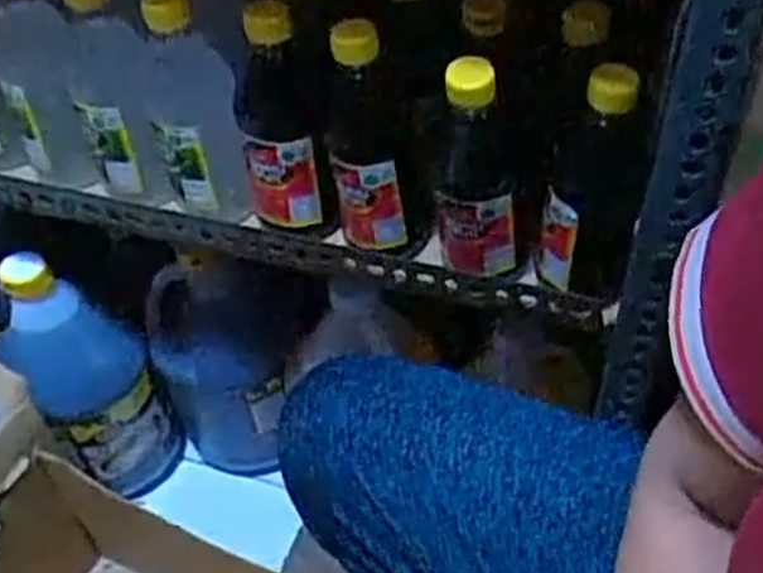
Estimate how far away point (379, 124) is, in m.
0.636
